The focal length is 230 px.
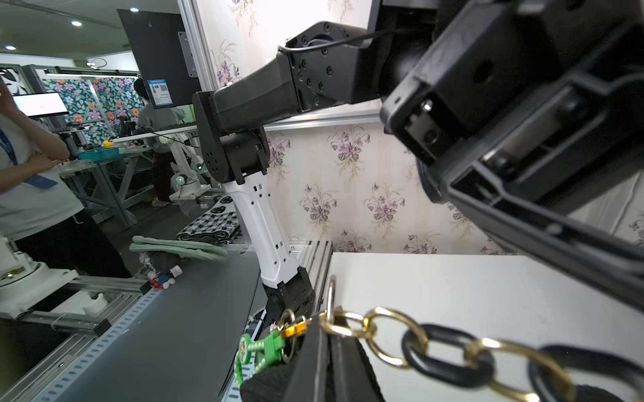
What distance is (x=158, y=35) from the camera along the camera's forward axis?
2.054ft

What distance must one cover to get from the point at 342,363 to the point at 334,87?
6.42 inches

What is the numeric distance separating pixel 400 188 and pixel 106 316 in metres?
0.857

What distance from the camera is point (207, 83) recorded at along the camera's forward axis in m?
0.606

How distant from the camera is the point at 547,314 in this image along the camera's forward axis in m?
0.472

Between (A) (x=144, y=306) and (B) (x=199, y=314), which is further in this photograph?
(A) (x=144, y=306)

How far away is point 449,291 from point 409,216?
22.2 cm

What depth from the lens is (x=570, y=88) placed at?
6.1 cm

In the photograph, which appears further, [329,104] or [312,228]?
[312,228]

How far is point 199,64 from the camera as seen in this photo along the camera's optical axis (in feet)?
1.934

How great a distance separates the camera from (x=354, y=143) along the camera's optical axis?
639mm

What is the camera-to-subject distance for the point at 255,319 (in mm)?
528

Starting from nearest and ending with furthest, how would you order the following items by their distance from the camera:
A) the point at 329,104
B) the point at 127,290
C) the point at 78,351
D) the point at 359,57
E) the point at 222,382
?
the point at 359,57 → the point at 329,104 → the point at 222,382 → the point at 78,351 → the point at 127,290

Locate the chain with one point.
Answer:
(439, 351)

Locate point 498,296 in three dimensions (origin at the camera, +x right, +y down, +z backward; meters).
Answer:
(0.404, 0.209, -0.523)

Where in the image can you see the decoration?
[265, 347]

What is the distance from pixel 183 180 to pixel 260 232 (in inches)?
39.80

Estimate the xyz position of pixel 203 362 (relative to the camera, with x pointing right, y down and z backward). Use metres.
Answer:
(-0.245, 0.308, -0.457)

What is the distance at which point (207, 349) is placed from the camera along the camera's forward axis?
0.481 m
